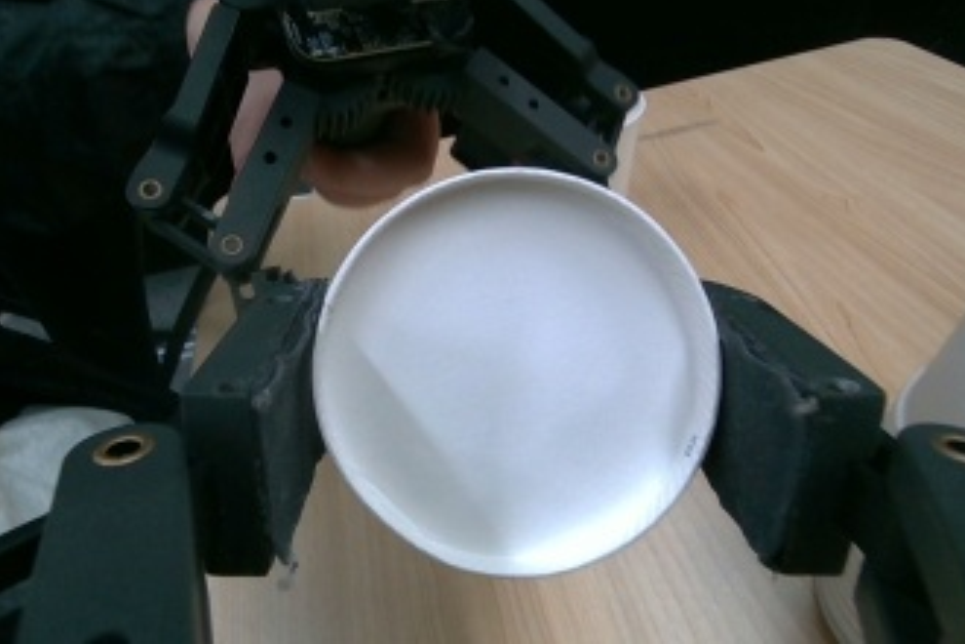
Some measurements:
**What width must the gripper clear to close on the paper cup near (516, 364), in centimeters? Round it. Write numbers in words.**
Six centimetres.

